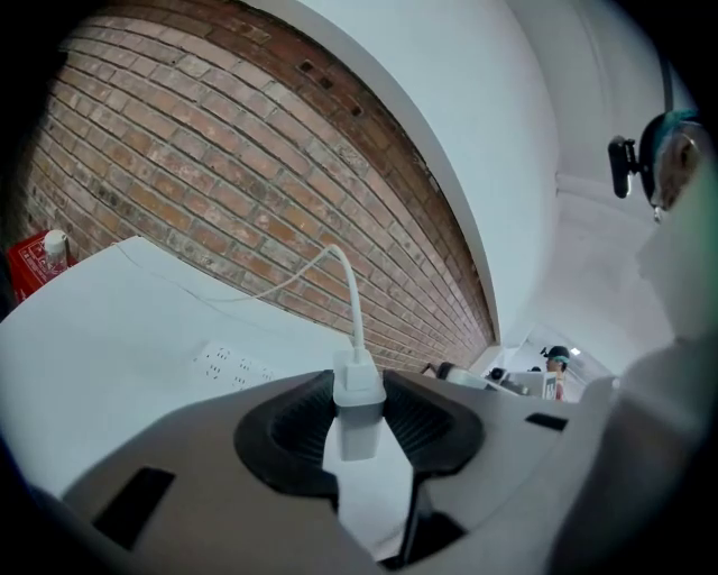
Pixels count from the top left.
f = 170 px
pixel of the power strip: [230, 365]
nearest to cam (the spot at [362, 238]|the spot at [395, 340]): The spot at [362, 238].
